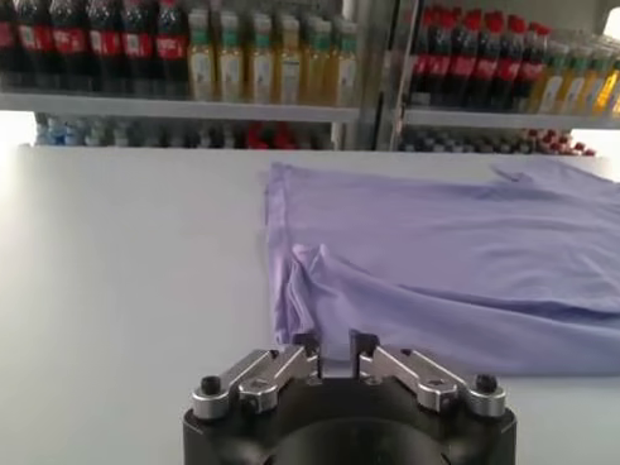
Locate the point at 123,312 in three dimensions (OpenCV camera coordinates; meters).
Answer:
(-0.133, 0.057, 0.294)

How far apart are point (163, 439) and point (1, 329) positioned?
142 millimetres

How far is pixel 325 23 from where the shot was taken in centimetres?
102.8

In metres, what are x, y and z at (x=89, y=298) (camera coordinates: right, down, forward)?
(-0.161, 0.048, 0.301)

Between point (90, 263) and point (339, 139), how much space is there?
1052 millimetres

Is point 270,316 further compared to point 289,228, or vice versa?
point 289,228

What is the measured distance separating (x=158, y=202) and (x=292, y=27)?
0.741 metres

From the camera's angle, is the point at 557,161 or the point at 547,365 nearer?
the point at 547,365

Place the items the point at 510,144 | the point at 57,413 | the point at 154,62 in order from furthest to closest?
the point at 510,144, the point at 154,62, the point at 57,413

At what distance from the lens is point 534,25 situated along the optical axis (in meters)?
1.162

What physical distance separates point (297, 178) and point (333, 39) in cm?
69.9

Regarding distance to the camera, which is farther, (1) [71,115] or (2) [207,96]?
(1) [71,115]

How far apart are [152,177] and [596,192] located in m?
0.574

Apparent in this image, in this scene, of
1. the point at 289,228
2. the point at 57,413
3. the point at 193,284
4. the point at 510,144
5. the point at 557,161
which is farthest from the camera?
the point at 510,144

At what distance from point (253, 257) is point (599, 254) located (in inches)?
13.67

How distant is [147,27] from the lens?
0.931 metres

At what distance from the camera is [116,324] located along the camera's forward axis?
11.17 inches

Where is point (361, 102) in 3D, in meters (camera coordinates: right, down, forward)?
(0.134, -0.335, 1.084)

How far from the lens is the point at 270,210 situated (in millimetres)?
425

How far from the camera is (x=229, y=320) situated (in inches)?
11.73

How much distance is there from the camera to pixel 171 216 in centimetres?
40.9

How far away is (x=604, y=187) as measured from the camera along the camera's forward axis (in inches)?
22.68

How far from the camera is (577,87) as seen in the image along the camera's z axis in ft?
3.935
